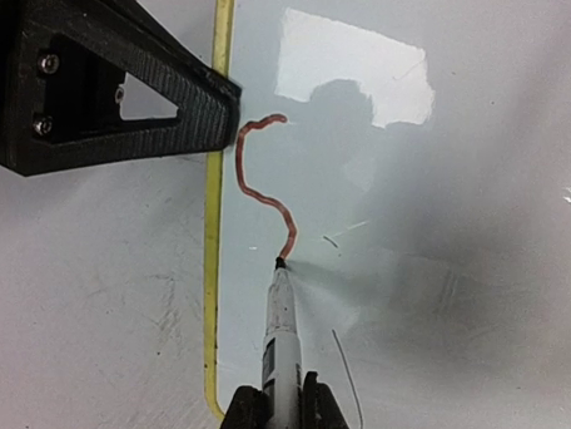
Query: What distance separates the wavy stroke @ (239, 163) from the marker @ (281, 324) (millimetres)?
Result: The estimated distance from the marker @ (281, 324) to the wavy stroke @ (239, 163) is 55 mm.
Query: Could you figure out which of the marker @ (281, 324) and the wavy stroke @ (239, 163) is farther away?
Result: Depth comparison of the marker @ (281, 324) and the wavy stroke @ (239, 163): the farther is the wavy stroke.
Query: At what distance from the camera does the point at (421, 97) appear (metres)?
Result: The estimated depth of the point at (421, 97) from the camera is 0.109 m.
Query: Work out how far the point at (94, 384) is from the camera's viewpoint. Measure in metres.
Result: The estimated depth of the point at (94, 384) from the camera is 0.241 m.
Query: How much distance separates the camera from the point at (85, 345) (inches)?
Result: The point at (85, 345) lies at roughly 10.1 in from the camera.
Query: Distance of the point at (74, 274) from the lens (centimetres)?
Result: The distance between the lens and the point at (74, 274) is 28.4 cm.
